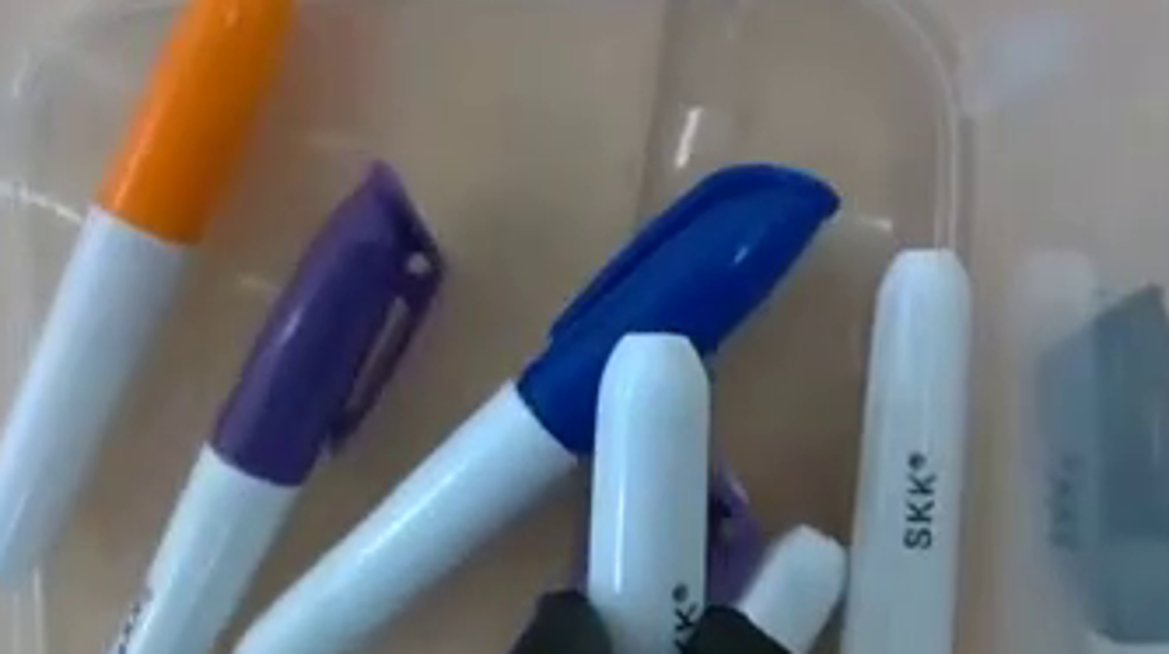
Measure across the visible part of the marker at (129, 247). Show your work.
Real size ≈ 1.2 cm
Edge pixels: (81, 226), (180, 271)
Apparent size = √((180 - 81)² + (271 - 226)²) = 109 px
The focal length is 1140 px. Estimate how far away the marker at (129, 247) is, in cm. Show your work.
Depth = focal length × real size / apparent size = 1140 × 1.2 / 109 = 12.6 cm
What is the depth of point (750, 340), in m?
0.130
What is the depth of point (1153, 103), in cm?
12.1
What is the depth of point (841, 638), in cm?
12.6
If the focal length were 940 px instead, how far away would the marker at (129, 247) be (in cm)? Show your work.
Depth = focal length × real size / apparent size = 940 × 1.2 / 109 = 10.3 cm
